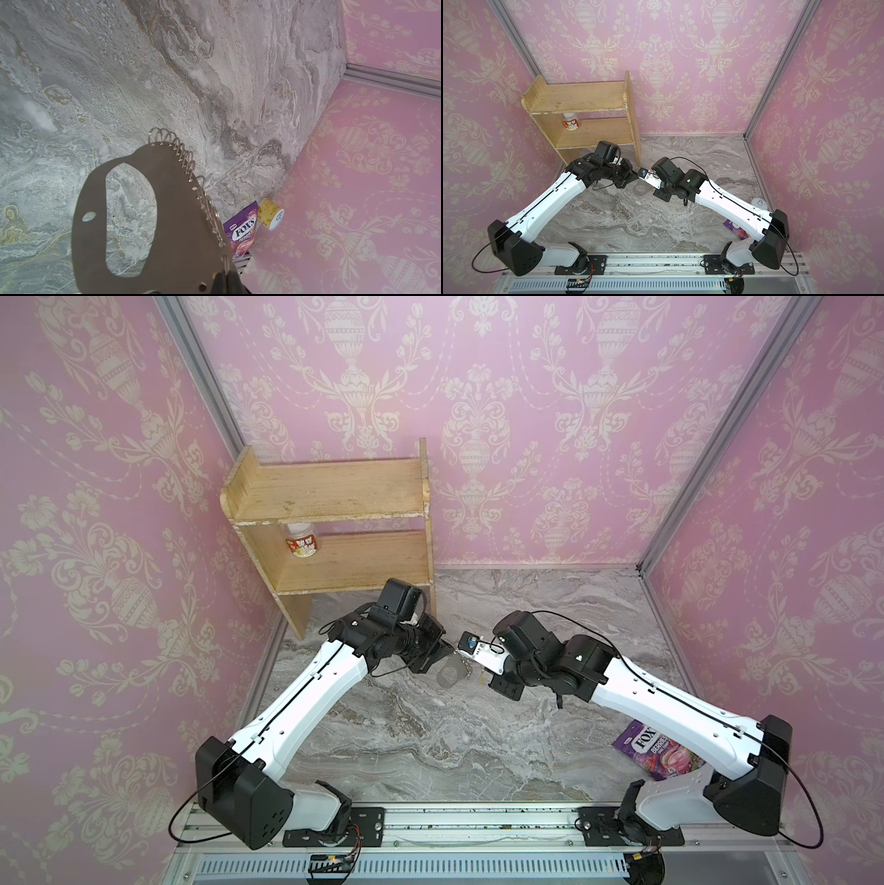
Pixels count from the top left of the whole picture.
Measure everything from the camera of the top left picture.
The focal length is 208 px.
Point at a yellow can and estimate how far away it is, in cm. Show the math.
Position in the image: (271, 213)
Edges: (262, 224), (276, 204)
Size in pixels = sqrt((276 - 262)^2 + (224 - 204)^2) = 24 px
Actual size ≈ 7.0 cm
Distance from the camera = focal length * actual size / size in pixels = 208 * 7.0 / 24 = 60.7 cm
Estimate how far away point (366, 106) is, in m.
0.699
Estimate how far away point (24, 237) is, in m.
0.236
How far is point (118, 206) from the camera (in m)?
0.304
